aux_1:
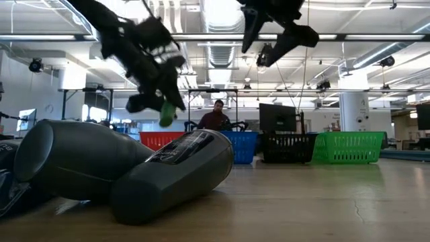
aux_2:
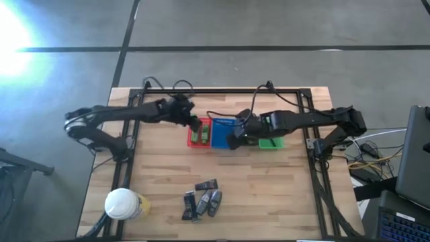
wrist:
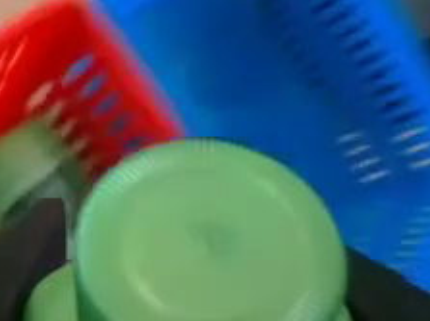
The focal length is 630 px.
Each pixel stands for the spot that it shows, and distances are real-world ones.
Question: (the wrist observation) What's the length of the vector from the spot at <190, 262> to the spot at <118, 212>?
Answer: 1 centimetre

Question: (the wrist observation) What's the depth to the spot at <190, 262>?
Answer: 6 centimetres

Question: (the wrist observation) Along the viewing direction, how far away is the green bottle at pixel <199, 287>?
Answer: 6 centimetres

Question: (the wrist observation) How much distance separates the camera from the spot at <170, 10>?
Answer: 25 centimetres

